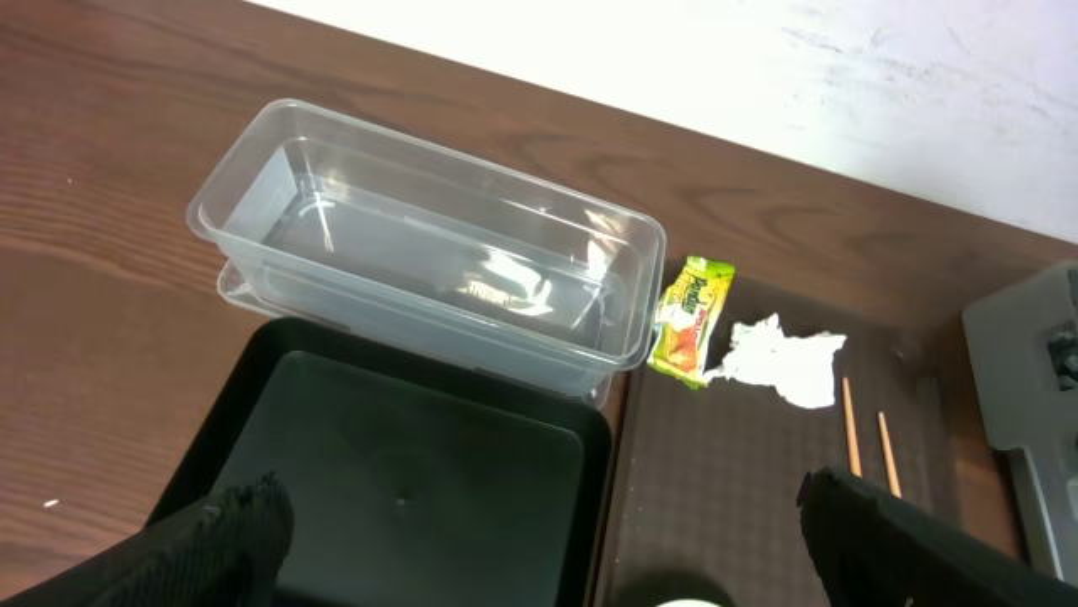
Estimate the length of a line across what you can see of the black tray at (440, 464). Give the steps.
Real size ≈ 27.5 cm
Edges: (200, 431), (592, 549)
Apparent size = √((592 - 200)² + (549 - 431)²) = 409 px
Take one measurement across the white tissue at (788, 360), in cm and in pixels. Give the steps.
Real size ≈ 9.3 cm
Edges: (731, 343), (832, 373)
Apparent size = √((832 - 731)² + (373 - 343)²) = 105 px
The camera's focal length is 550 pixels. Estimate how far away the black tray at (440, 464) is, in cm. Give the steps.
Depth = focal length × real size / apparent size = 550 × 27.5 / 409 = 37.0 cm
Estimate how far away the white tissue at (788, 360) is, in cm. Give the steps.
Depth = focal length × real size / apparent size = 550 × 9.3 / 105 = 48.7 cm
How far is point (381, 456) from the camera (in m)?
0.40
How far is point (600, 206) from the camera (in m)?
0.43
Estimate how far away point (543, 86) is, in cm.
62.5
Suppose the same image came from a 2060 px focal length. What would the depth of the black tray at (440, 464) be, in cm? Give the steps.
Depth = focal length × real size / apparent size = 2060 × 27.5 / 409 = 138.5 cm
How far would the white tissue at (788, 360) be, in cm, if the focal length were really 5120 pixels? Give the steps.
Depth = focal length × real size / apparent size = 5120 × 9.3 / 105 = 453.5 cm
